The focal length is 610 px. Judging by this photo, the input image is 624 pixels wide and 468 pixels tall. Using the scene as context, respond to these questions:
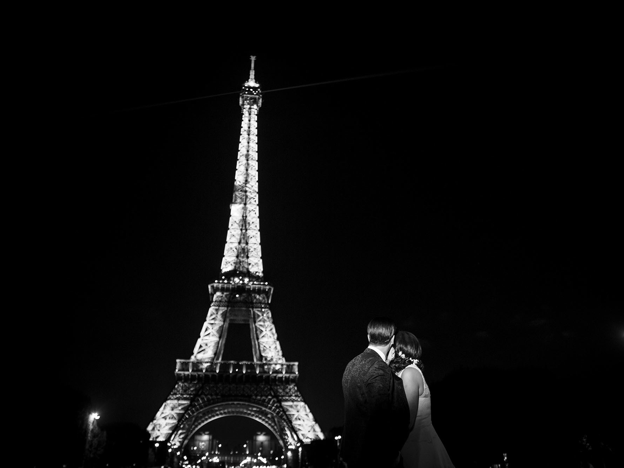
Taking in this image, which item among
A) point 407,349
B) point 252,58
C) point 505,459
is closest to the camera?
point 407,349

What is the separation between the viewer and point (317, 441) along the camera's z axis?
1844 inches

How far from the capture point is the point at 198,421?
50.7 metres

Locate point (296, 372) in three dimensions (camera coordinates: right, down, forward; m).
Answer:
(-1.22, 10.95, 48.42)

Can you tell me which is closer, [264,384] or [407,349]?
[407,349]

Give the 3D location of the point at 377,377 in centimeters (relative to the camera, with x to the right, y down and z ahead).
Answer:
(57, 124, 528)

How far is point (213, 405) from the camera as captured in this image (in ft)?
158

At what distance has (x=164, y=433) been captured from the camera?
143 feet

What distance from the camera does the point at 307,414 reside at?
46973 mm

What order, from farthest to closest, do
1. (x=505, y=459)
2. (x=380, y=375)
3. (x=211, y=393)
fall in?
(x=211, y=393), (x=505, y=459), (x=380, y=375)

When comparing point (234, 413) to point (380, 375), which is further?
point (234, 413)

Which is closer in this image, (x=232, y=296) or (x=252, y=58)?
(x=232, y=296)

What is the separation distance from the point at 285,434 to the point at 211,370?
30.5 feet

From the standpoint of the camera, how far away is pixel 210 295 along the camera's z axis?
50102 mm

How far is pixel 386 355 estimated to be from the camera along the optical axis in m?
6.01

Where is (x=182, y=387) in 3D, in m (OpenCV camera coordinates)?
(-9.86, 11.74, 46.86)

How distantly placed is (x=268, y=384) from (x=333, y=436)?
1292 inches

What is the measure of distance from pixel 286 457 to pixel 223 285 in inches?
974

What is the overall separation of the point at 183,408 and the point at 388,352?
42931mm

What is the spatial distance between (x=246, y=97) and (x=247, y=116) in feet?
8.58

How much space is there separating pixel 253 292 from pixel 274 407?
919cm

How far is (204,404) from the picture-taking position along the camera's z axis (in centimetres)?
4745

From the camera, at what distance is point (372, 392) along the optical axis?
5.26 metres
